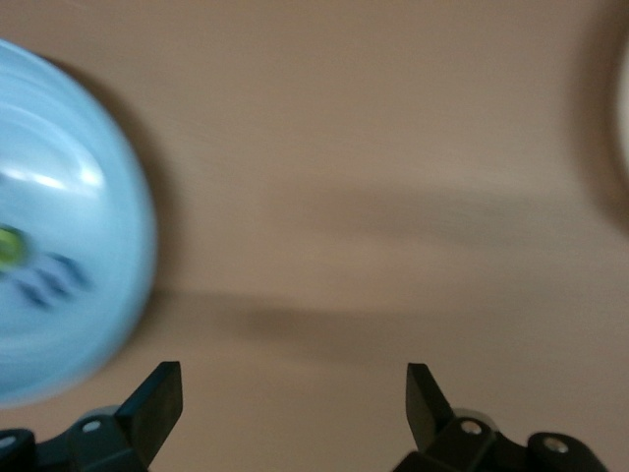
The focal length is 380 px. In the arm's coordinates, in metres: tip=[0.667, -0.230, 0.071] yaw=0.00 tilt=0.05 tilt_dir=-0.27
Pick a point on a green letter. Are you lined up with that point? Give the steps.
Green letter: pixel (8, 247)
Spot straight below the gripper: (295, 329)
Error right in the picture ≈ -0.158 m
Error up in the picture ≈ 0.057 m
Picture right, in the arm's axes = (cos(yaw), sin(yaw)) = (cos(0.00), sin(0.00)) = (1.000, 0.000)
Picture up, in the arm's axes = (-sin(yaw), cos(yaw)) = (0.000, 1.000)
Move = error right * picture right + error up * picture up = -0.158 * (1.000, 0.000) + 0.057 * (0.000, 1.000) = (-0.158, 0.057) m
Goal = tip + move = (0.667, -0.230) + (-0.158, 0.057) = (0.509, -0.173) m
Length of the move = sqrt((-0.158)^2 + 0.057^2) = 0.168 m
Lined up (within 0.02 m)? 0.168 >= 0.02, so no
